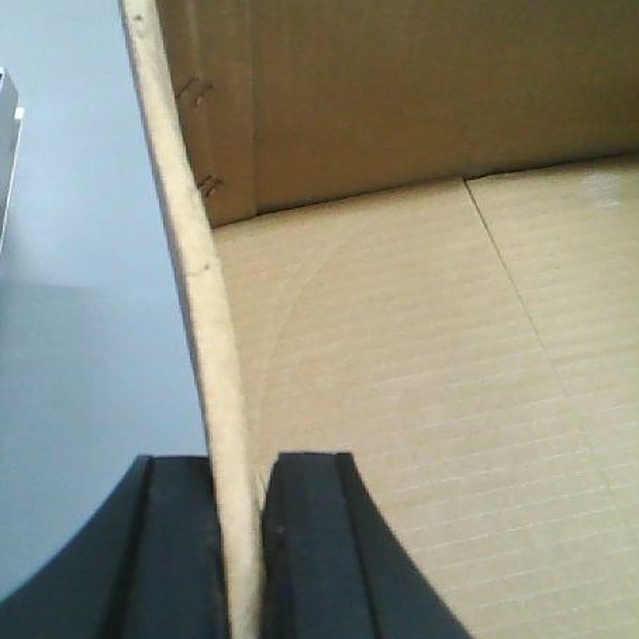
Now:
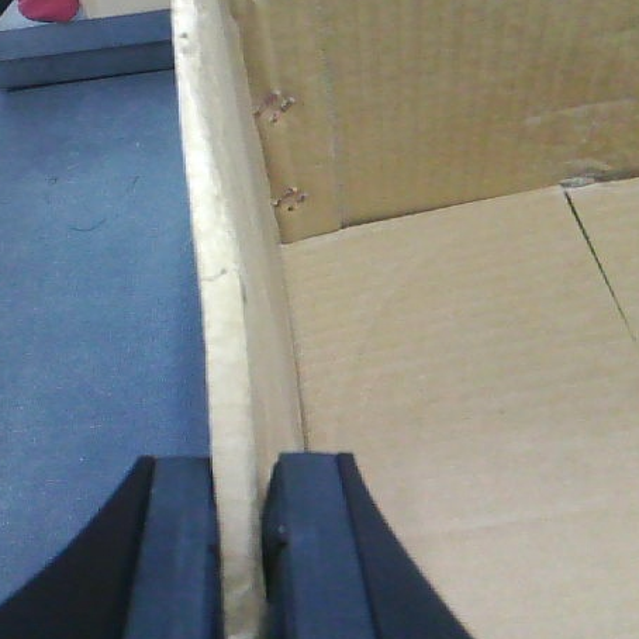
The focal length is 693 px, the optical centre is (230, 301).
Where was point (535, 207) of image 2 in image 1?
[440, 195]
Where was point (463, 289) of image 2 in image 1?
[377, 275]
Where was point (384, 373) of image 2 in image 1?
[306, 358]
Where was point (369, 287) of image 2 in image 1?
[289, 274]
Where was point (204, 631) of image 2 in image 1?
on the gripper
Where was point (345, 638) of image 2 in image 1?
on the gripper
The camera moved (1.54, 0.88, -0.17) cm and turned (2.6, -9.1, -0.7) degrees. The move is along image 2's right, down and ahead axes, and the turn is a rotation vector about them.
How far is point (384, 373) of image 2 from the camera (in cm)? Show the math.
Match in image 1: (306, 358)
Lens distortion: small
Without the rotation = (306, 358) rotated by (-2.6, 9.1, 0.7) degrees = (420, 394)
Shift in x = 420 - 384 = 36 px
Pixels from centre = 420 - 230 = 190 px
Depth = (focal length · move right - pixels from centre · move ahead) / shift = (693 · 1.54 - 190 · (-0.17)) / 36 = (1067.22 - (-32.3)) / 36 = 1099.52 / 36 = 30.5 cm
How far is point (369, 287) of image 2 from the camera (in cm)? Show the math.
Match in image 1: (289, 274)
Lens distortion: small
Without the rotation = (289, 274) rotated by (-2.6, 9.1, 0.7) degrees = (402, 307)
Shift in x = 402 - 369 = 33 px
Pixels from centre = 402 - 230 = 172 px
Depth = (focal length · move right - pixels from centre · move ahead) / shift = (693 · 1.54 - 172 · (-0.17)) / 33 = (1067.22 - (-29.24)) / 33 = 1096.46 / 33 = 33.2 cm
